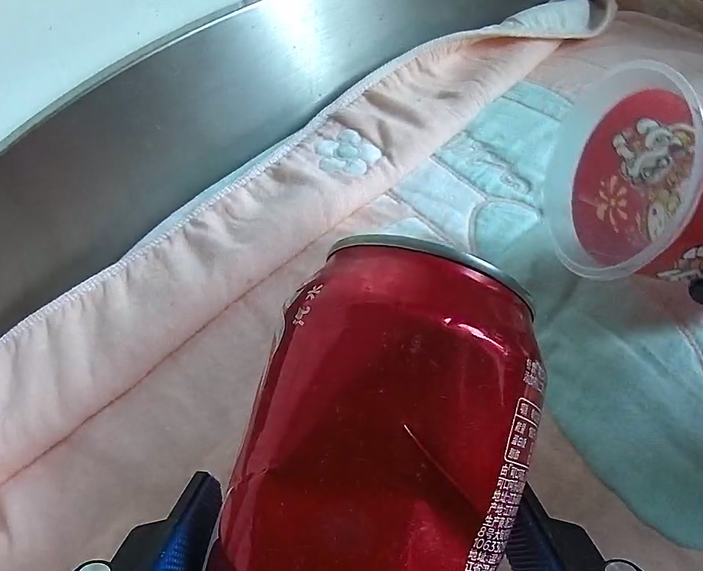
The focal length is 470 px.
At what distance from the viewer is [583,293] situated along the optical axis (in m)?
0.21

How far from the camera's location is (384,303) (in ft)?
0.27

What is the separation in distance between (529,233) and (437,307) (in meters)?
0.18

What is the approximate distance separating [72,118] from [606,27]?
0.54 m

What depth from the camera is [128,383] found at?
0.687ft

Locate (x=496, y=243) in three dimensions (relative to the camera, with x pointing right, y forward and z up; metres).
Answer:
(0.075, 0.238, 0.023)

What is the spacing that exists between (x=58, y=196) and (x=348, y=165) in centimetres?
16.9

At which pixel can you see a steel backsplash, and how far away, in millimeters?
(64, 115), 209 millimeters

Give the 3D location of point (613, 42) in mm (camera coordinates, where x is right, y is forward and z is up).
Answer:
(283, 418, 283)

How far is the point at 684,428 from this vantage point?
0.509ft

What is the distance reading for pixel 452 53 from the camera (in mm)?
350

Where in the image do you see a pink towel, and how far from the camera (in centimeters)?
(49, 398), 19.1 centimeters

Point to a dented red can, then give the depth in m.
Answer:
[378, 474], 0.074 m

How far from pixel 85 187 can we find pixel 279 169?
0.12 m

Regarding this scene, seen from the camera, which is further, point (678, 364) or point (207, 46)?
point (207, 46)

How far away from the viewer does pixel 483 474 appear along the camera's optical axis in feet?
0.26

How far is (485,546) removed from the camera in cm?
7.5

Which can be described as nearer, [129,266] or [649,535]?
[649,535]

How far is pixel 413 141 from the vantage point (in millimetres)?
293
